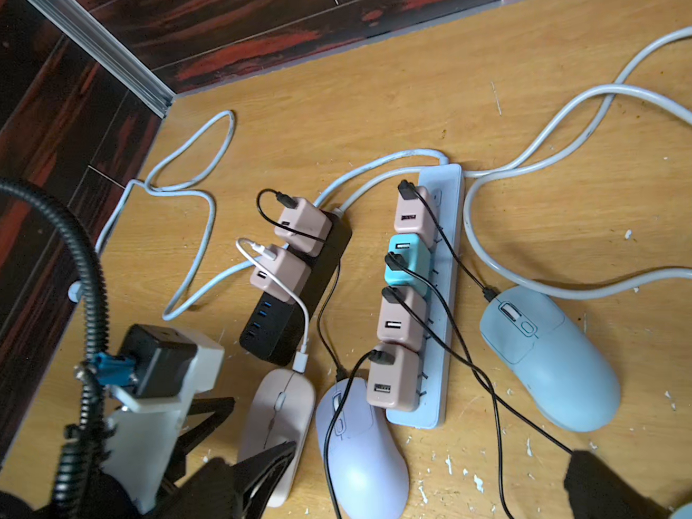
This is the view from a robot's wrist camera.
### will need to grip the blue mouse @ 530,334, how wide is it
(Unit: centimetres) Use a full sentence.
The blue mouse @ 530,334 measures 5.3 cm across.

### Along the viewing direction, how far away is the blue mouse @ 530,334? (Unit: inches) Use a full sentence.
Looking through the camera, the blue mouse @ 530,334 is about 10.2 in away.

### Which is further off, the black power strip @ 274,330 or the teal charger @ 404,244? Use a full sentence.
Of the black power strip @ 274,330 and the teal charger @ 404,244, the one with the larger depth is the black power strip.

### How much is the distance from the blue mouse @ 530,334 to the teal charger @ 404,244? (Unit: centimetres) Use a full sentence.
In the real scene, the blue mouse @ 530,334 and the teal charger @ 404,244 are separated by 11.5 cm, point to point.

